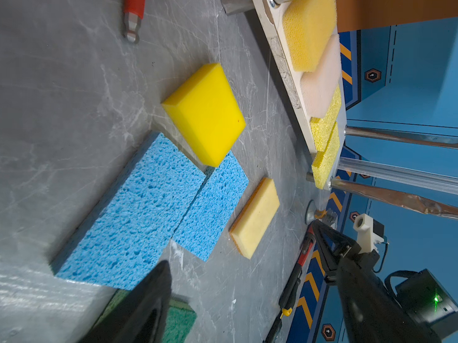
Input: If the camera pans steadily, which direction, left or right, keeps the bright yellow sponge seen at (309,20) in view the longest?
Output: right
Input: Would moving the gripper leftward in the image take it from the bright yellow sponge seen at (309,20) toward the yellow foam sponge seen at (203,110)?
Output: yes
Input: If objects were handed over in order from the top of the image to the bottom, which of the yellow foam sponge seen at (203,110) or the bright yellow sponge seen at (309,20) would be handed over last?
Output: the yellow foam sponge
Input: Relative to the yellow foam sponge seen at (203,110), is a leftward gripper move in the camera view a move away from or toward it?
Output: toward
Input: Using top-left origin pixel coordinates, which of the bright yellow sponge seen at (309,20) or the yellow foam sponge seen at (203,110) has the maximum vertical coordinate?
Output: the yellow foam sponge
